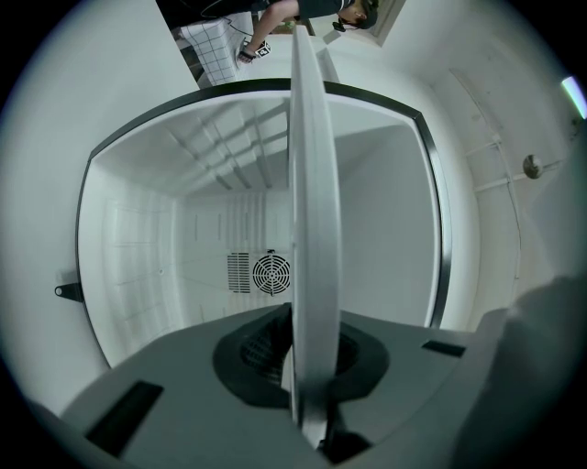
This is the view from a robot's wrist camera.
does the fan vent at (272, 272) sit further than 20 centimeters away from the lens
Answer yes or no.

yes

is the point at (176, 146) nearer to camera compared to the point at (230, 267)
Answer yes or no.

yes

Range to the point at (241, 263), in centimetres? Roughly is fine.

approx. 28 centimeters

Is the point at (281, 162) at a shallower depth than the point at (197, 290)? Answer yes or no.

yes

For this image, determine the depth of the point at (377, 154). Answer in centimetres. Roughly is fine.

approx. 14 centimeters

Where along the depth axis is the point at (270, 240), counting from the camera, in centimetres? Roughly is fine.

approx. 28 centimeters

